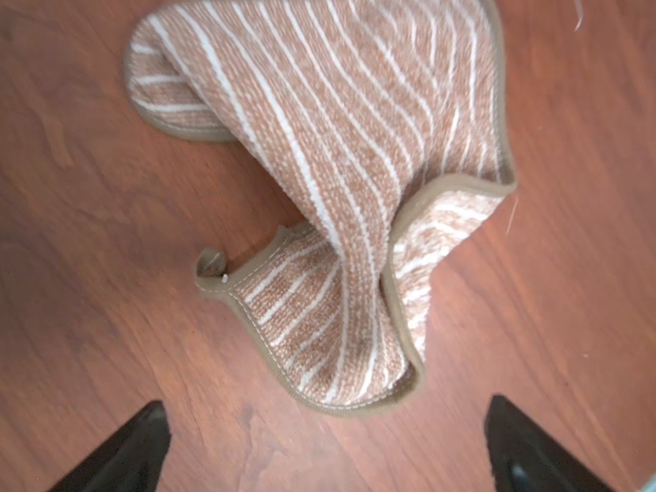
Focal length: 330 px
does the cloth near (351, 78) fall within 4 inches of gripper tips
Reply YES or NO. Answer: NO.
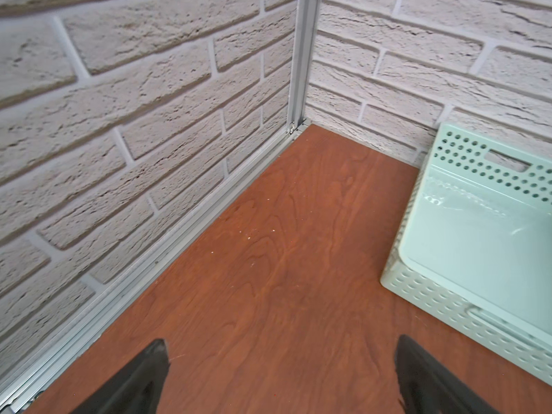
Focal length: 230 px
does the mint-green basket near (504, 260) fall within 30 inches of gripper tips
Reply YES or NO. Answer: YES.
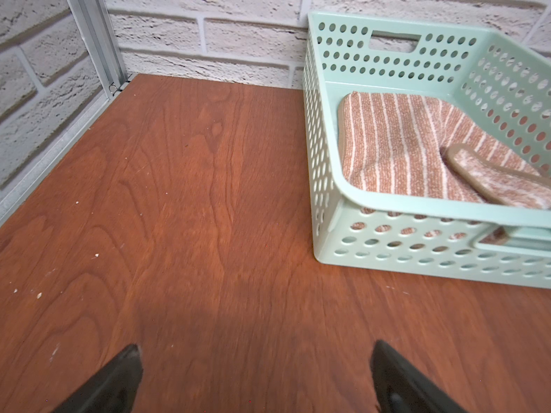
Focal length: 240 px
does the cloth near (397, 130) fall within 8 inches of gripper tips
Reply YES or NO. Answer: NO.
